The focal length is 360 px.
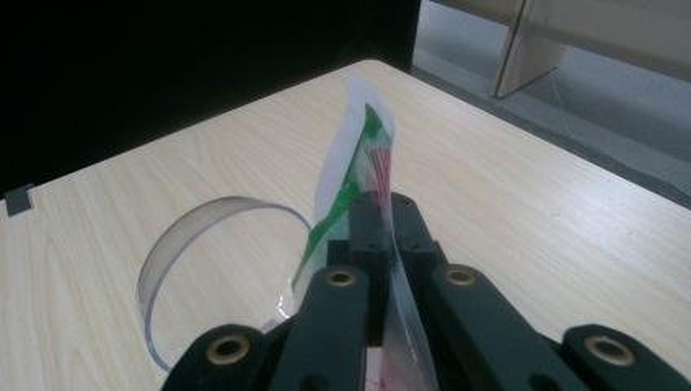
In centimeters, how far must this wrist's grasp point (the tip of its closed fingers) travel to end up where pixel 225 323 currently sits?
22.9

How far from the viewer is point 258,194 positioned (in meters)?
0.39

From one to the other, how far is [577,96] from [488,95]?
1.355 feet

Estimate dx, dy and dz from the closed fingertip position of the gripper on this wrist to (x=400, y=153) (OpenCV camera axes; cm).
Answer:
(5.9, -5.7, 32.3)

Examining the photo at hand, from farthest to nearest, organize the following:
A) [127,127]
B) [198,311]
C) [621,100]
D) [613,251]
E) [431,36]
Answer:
[431,36] → [621,100] → [127,127] → [613,251] → [198,311]

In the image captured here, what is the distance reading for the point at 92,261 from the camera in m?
0.33

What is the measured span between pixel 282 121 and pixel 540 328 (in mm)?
381

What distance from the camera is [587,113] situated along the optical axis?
1.56 meters

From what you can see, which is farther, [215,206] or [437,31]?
[437,31]

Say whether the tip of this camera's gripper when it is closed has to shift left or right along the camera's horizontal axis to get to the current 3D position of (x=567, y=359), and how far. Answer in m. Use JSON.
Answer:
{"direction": "right", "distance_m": 0.026}

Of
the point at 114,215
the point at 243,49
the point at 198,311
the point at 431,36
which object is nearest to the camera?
the point at 198,311

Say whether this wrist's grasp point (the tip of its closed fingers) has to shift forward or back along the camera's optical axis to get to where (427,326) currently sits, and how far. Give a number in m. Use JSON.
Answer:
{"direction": "back", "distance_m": 0.043}

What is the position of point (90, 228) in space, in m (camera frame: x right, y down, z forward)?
(-0.262, 0.035, 0.362)

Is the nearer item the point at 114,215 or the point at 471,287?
the point at 471,287

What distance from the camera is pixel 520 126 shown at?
151.7 cm

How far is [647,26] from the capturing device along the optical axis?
1.14 meters

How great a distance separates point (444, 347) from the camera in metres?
0.06

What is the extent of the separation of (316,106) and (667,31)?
1273 mm

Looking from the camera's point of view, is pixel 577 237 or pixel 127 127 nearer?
pixel 577 237

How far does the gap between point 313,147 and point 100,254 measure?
25.4 cm

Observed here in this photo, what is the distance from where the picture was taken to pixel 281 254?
13.20 inches

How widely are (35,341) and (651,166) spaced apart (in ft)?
5.76

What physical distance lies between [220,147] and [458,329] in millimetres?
440

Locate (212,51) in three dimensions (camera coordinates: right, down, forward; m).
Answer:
(-0.275, -0.300, 0.733)

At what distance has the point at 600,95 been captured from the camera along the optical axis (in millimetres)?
1661

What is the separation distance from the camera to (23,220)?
37.2 cm

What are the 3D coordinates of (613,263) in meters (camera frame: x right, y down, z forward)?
(0.245, 0.062, 0.321)
